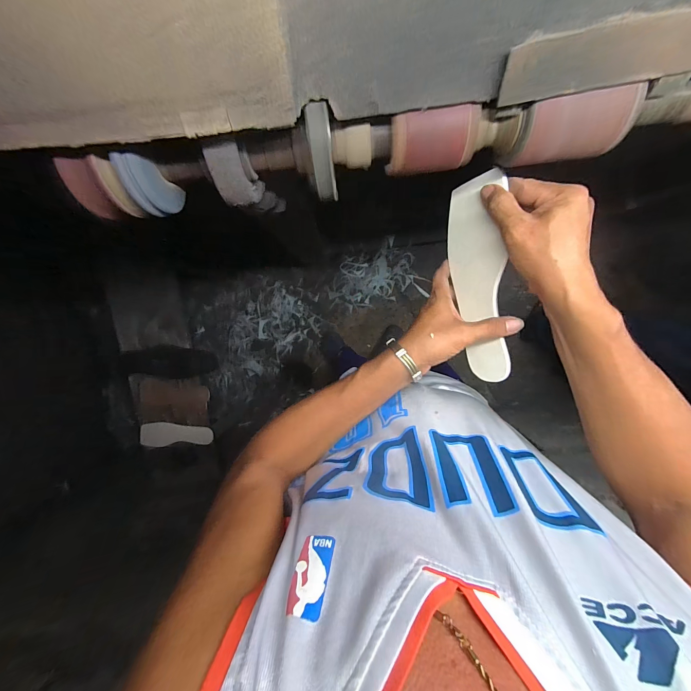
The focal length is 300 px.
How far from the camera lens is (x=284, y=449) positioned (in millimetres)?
362

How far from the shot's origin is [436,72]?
8.94 inches

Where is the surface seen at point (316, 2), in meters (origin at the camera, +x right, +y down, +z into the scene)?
(-0.018, -0.212, 0.186)

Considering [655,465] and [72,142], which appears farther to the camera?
[655,465]

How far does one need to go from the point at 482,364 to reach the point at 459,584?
0.275 meters

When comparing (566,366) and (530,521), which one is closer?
(530,521)

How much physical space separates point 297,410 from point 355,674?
0.821 feet

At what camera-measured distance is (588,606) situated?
0.190m

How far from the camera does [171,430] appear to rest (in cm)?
106.8

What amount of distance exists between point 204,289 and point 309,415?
1.135 meters

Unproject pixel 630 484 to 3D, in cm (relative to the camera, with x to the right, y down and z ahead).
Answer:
(28.5, 13.9, 30.1)

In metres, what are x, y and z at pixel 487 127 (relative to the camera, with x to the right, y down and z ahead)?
(0.127, -0.194, 0.269)

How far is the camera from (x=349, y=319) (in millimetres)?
1498

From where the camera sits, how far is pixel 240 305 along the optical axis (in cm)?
139.6

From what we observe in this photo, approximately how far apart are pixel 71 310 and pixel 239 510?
90.7 centimetres

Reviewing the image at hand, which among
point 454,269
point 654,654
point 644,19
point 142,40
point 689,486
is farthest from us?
point 454,269

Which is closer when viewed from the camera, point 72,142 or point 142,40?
point 142,40

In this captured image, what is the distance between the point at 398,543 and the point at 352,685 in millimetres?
84

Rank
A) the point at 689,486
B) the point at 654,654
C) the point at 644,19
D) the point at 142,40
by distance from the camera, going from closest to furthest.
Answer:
1. the point at 654,654
2. the point at 142,40
3. the point at 644,19
4. the point at 689,486

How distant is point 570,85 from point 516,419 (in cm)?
147.0

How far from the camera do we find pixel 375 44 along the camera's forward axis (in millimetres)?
208

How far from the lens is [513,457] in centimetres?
33.0

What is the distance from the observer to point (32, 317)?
2.194ft
